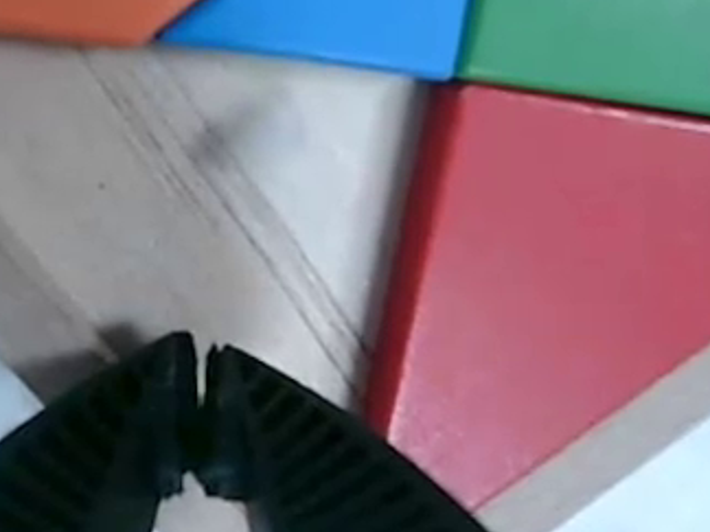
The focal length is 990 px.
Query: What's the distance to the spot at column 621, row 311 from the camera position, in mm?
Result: 139 mm.
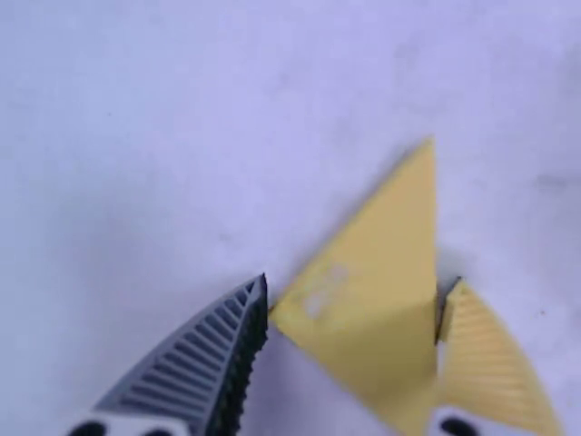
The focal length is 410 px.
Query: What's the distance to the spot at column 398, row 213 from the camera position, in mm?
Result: 112 mm.
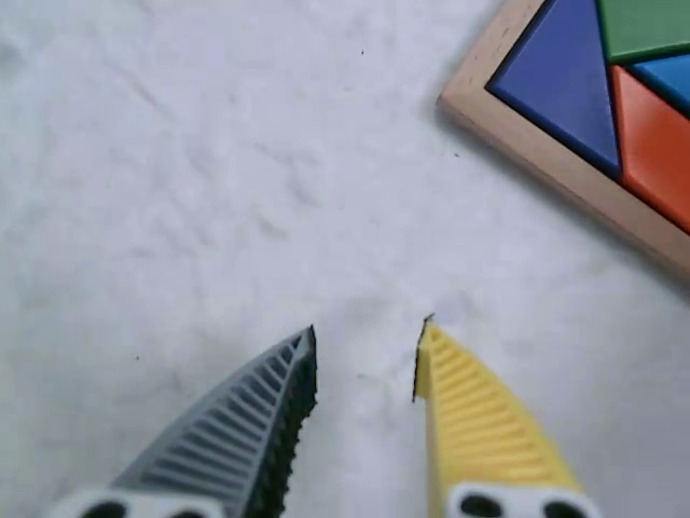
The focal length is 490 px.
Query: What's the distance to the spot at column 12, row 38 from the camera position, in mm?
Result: 168 mm.
